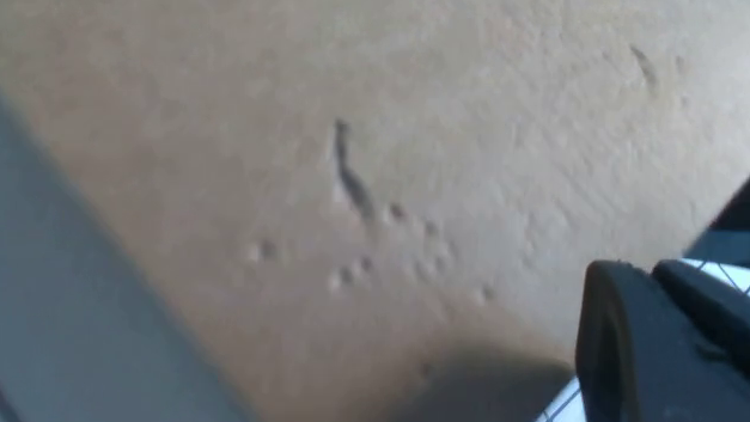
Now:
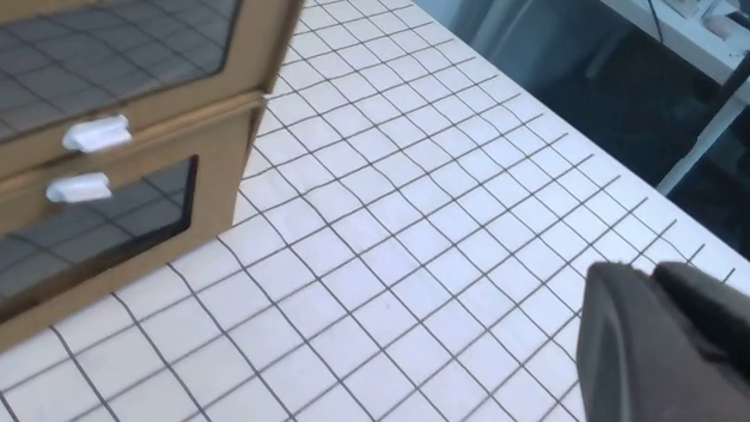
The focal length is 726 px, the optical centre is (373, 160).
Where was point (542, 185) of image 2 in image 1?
out of view
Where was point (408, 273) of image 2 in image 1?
hidden
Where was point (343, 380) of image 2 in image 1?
out of view
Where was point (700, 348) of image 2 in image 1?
on the gripper
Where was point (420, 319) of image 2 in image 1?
out of view
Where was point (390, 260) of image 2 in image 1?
hidden
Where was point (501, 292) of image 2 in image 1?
out of view
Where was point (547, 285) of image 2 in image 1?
out of view
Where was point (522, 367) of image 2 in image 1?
out of view
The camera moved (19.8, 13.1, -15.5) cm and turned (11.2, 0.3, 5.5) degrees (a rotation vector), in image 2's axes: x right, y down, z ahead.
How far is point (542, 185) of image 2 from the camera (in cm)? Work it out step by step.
In image 1: out of view, so can't triangulate
Depth: about 76.1 cm
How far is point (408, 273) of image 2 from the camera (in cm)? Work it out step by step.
In image 1: hidden, so can't triangulate
Depth: about 62.0 cm
